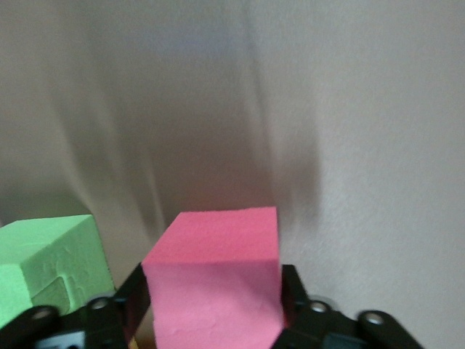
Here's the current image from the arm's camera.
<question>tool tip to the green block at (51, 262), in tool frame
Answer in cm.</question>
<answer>Left 8.6 centimeters, then up 1.9 centimeters, then back 1.5 centimeters.</answer>
